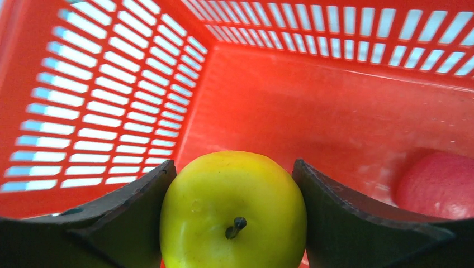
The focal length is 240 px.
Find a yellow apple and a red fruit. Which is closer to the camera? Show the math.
Yellow apple: at (234, 194), depth ≈ 9.8 cm
Red fruit: at (435, 190), depth ≈ 19.7 cm
Comparison: 9.8 < 19.7
Closer to the camera: yellow apple
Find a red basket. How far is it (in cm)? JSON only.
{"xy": [145, 82], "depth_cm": 31.5}
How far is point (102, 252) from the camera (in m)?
0.065
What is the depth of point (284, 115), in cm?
32.3
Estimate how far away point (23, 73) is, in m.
0.217
